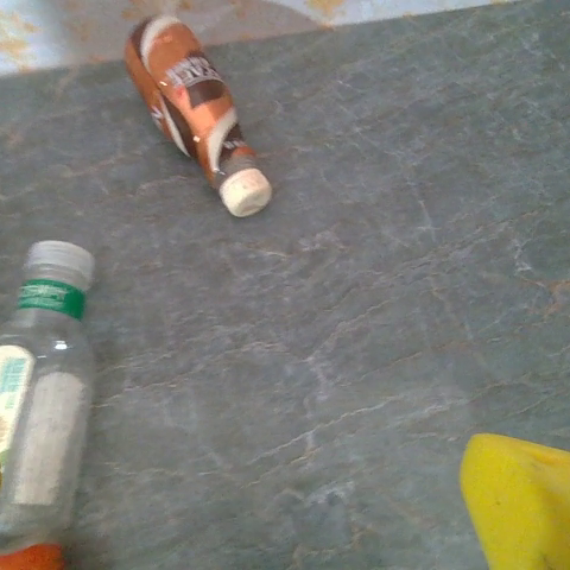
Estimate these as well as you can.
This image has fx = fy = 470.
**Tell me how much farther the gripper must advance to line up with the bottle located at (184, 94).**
around 274 mm

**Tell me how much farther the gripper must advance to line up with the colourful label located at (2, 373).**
around 126 mm

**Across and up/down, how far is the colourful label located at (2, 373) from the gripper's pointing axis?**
left: 118 mm / down: 76 mm

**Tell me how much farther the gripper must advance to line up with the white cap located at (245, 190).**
around 231 mm

